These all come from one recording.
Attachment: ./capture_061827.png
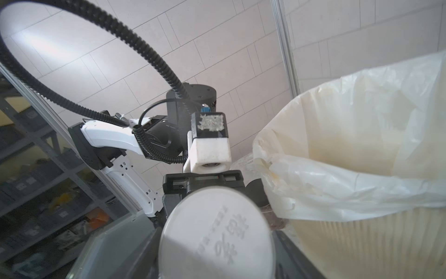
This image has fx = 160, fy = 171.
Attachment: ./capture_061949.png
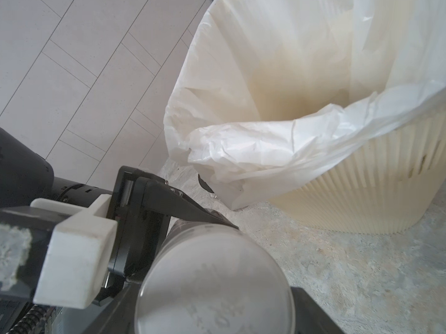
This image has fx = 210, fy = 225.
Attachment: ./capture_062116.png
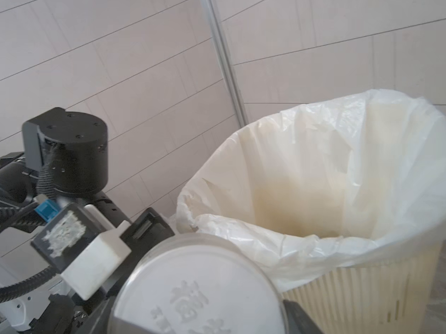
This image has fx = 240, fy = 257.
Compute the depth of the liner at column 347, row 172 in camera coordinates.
363 mm
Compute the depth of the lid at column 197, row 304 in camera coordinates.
81 mm
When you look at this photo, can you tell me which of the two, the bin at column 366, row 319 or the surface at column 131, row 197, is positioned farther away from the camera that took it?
The surface at column 131, row 197
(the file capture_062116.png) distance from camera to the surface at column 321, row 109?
354 mm
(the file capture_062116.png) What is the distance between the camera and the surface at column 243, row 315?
82 mm
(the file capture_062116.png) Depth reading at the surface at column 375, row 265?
168 mm
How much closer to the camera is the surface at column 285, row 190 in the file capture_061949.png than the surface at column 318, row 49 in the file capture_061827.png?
434 mm
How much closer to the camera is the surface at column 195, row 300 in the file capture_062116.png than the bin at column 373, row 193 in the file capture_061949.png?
108 mm
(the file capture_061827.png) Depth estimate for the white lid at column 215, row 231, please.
81 mm
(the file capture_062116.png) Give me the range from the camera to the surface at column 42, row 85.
616 mm
